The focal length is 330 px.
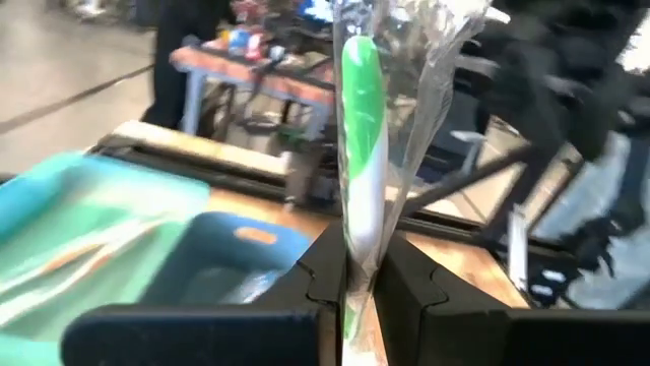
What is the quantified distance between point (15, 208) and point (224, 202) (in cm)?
25.1

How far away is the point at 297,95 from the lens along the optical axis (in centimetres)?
156.4

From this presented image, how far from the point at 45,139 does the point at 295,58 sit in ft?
5.544

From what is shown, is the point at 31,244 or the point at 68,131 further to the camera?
the point at 68,131

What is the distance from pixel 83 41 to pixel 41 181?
15.944 feet

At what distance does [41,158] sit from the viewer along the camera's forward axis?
73.83 inches

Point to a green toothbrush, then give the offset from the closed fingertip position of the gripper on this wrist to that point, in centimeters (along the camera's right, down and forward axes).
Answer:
(363, 133), offset (-0.2, -3.0, -3.7)

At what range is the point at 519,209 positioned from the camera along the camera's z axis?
62.2cm

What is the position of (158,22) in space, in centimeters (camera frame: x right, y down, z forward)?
(-76.7, -74.1, 148.5)

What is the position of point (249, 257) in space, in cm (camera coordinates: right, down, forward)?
(-9.5, 8.8, 40.1)

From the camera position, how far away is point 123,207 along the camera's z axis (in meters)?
0.442

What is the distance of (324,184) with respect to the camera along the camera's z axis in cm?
58.4

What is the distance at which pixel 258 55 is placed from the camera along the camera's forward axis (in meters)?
1.654

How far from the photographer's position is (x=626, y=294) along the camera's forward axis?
178.1 cm

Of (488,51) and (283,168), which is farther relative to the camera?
(283,168)

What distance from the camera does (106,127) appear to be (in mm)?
2413

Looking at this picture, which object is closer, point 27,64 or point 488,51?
point 488,51

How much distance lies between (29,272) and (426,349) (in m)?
0.403
